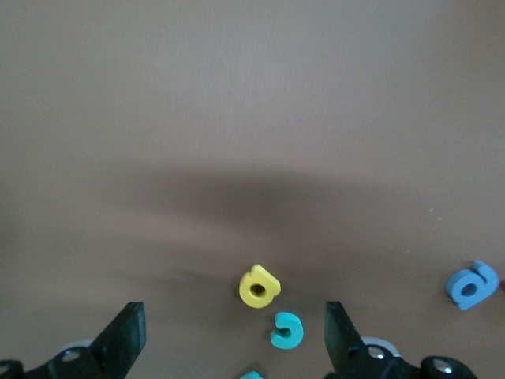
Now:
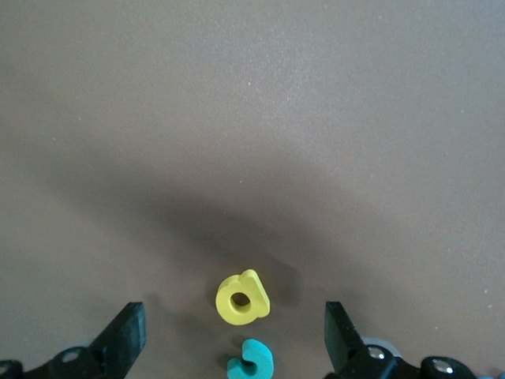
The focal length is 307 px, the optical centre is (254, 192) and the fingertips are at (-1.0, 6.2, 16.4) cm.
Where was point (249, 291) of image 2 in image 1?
[261, 281]
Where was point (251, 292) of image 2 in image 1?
[262, 281]
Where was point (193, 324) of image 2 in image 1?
[229, 313]
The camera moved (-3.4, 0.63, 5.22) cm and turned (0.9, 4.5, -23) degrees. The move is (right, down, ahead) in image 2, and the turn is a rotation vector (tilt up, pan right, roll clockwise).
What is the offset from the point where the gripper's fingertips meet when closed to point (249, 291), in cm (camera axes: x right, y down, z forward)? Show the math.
Match in image 1: (261, 281)
Lens distortion: small
Corrected for the turn = (261, 281) rotated by (-0.9, -4.5, 23) degrees = (201, 277)
Disparity in x = 201 − 249 = -48 px
Pixels from centre = 201 − 254 = -53 px
Depth = (focal length × move right − pixels from centre × move ahead) ÷ disparity = (307 × (-3.4) − (-53) × 5.22) ÷ (-48) = (-1043.8 − (-276.66)) ÷ (-48) = -767.14 ÷ (-48) = 16.0 cm
Right of the camera = (x − centre x) × depth ÷ focal length = (249 − 254) × 16.0 ÷ 307 = -0.3 cm
Down from the camera = (y − centre y) × depth ÷ focal length = (291 − 192) × 16.0 ÷ 307 = 5.2 cm
Offset = (right, down, depth) − fingertips = (-0.3, 5.2, 16.0) − (-1.0, 6.2, 16.4) = (0.7, -1.0, -0.4) cm
Would the fingertips close on that exact spot? maybe
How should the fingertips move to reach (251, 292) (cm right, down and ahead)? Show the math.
Match in image 1: (262, 281)
Lens distortion: small
Corrected for the turn = (262, 281) rotated by (-0.9, -4.5, 23) degrees = (202, 278)
Disparity in x = 202 − 251 = -49 px
Pixels from centre = 202 − 254 = -52 px
Depth = (focal length × move right − pixels from centre × move ahead) ÷ disparity = (307 × (-3.4) − (-52) × 5.22) ÷ (-49) = (-1043.8 − (-271.44)) ÷ (-49) = -772.36 ÷ (-49) = 15.8 cm
Right of the camera = (x − centre x) × depth ÷ focal length = (251 − 254) × 15.8 ÷ 307 = -0.2 cm
Down from the camera = (y − centre y) × depth ÷ focal length = (292 − 192) × 15.8 ÷ 307 = 5.1 cm
Offset = (right, down, depth) − fingertips = (-0.2, 5.1, 15.8) − (-1.0, 6.2, 16.4) = (0.8, -1.1, -0.6) cm
Would the fingertips close on that exact spot? maybe
